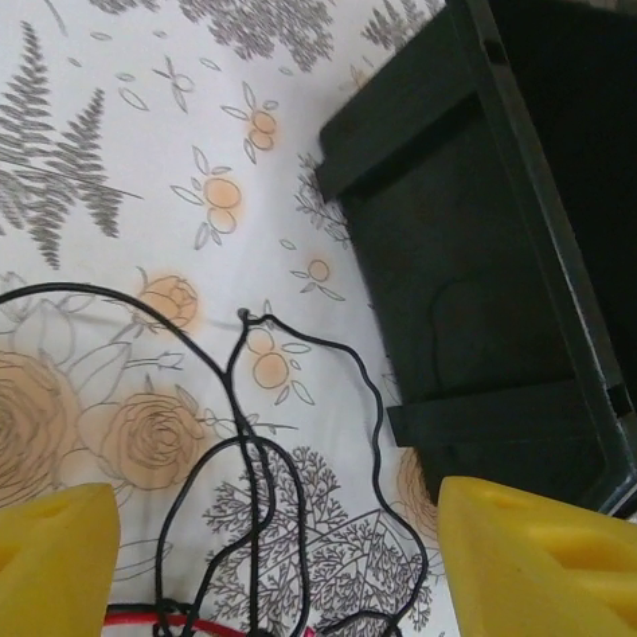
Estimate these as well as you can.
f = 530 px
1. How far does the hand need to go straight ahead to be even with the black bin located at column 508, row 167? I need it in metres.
0.066 metres or so.
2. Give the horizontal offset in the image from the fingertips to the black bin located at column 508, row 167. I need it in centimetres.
For the black bin located at column 508, row 167: 5.9 centimetres right.
